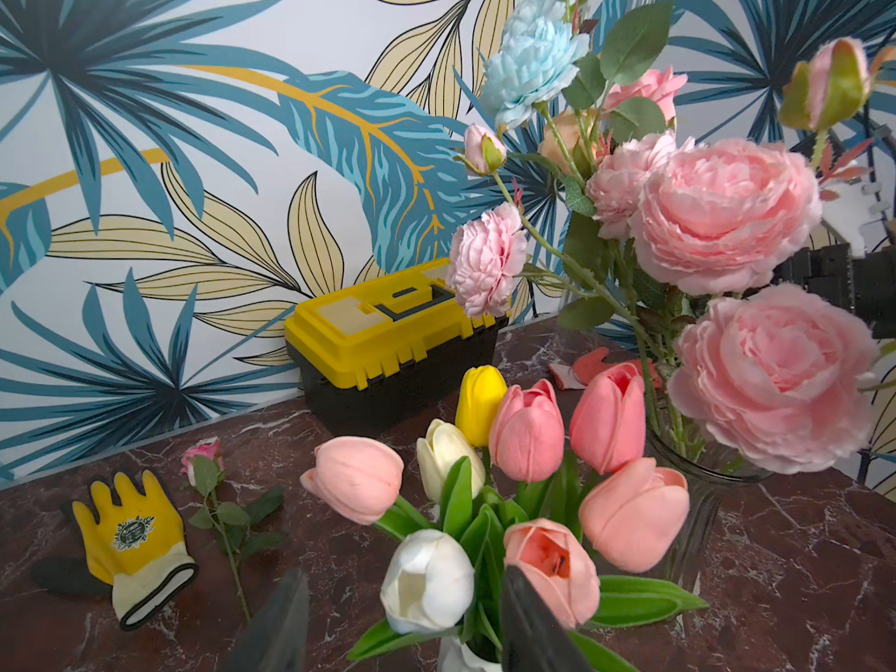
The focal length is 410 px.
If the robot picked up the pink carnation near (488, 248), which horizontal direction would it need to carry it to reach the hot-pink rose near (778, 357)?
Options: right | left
right
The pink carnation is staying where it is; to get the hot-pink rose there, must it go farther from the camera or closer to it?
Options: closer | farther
farther
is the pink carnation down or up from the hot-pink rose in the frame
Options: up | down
up
